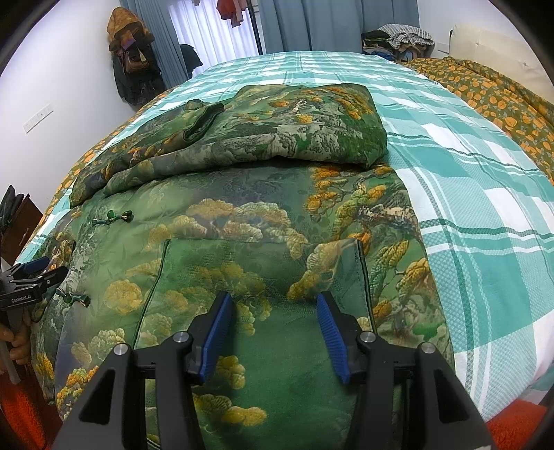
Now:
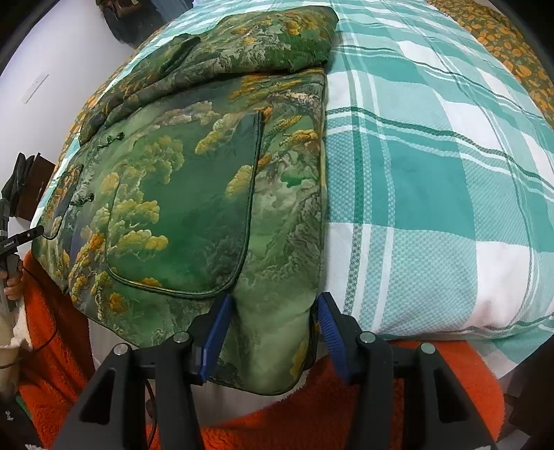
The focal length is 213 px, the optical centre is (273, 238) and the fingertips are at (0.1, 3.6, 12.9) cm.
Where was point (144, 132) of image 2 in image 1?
[174, 225]
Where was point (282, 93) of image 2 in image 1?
[375, 211]
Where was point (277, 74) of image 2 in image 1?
[349, 169]
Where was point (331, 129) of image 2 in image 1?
[428, 247]
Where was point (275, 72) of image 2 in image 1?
[346, 165]
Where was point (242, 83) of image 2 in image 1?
[315, 181]
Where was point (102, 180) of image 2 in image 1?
[106, 283]
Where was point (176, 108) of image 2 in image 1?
[222, 198]
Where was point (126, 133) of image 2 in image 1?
[138, 214]
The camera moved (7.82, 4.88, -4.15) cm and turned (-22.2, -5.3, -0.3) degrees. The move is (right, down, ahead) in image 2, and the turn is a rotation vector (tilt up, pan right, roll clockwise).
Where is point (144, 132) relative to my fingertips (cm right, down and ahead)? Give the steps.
Same point in image 1: (174, 225)
Lens distortion: too large to triangulate
Estimated depth ≈ 17.6 cm
Right of the camera ≈ -13.9 cm
Down from the camera ≈ -11.4 cm
Offset = (right, down, depth) - fingertips = (-13.9, -11.4, 17.6) - (0.1, 3.6, 12.9) = (-14.0, -15.0, 4.7) cm
Between the fingers? no
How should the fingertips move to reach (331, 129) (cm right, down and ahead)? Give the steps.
Same point in image 1: (428, 247)
Lens distortion: too large to triangulate
Estimated depth ≈ 14.6 cm
Right of the camera ≈ 4.5 cm
Down from the camera ≈ -8.5 cm
Offset = (right, down, depth) - fingertips = (4.5, -8.5, 14.6) - (0.1, 3.6, 12.9) = (4.4, -12.1, 1.7) cm
Between the fingers? no
